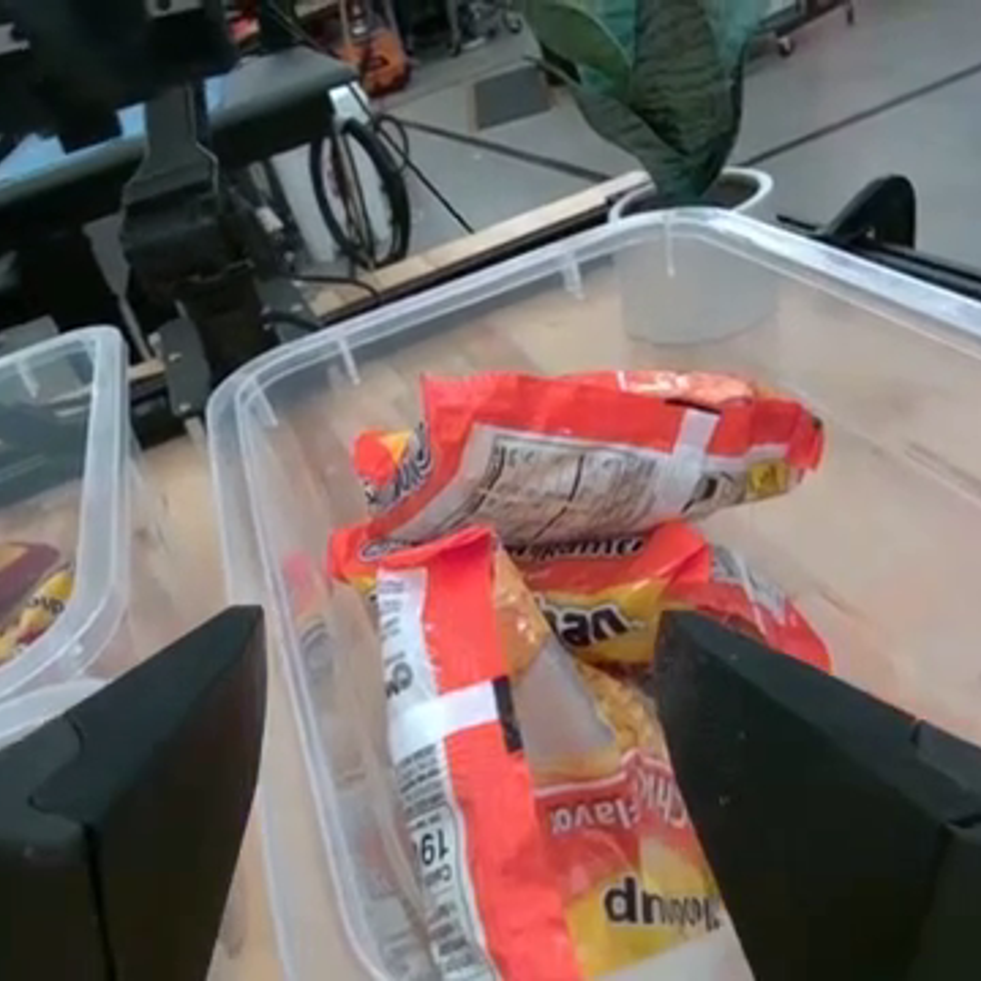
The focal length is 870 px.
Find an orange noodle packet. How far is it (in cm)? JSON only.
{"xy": [598, 453], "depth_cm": 21.9}
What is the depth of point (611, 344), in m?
0.337
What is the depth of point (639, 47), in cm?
44.9
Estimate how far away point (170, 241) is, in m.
0.579
